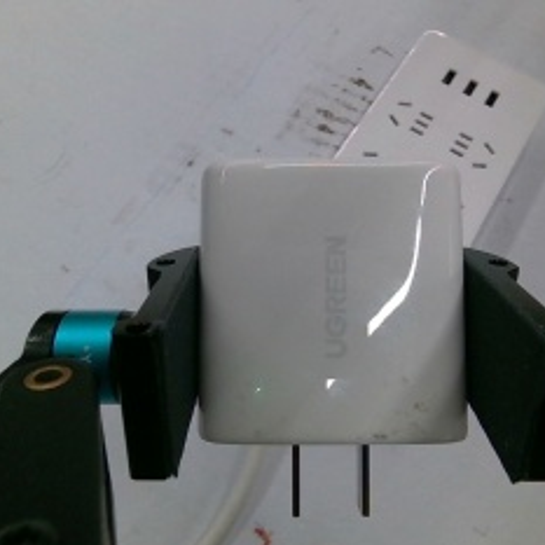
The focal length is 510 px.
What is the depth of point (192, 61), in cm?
33.4
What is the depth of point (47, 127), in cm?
31.0
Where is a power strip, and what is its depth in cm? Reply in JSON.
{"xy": [445, 122], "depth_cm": 28.9}
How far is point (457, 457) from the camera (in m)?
0.249
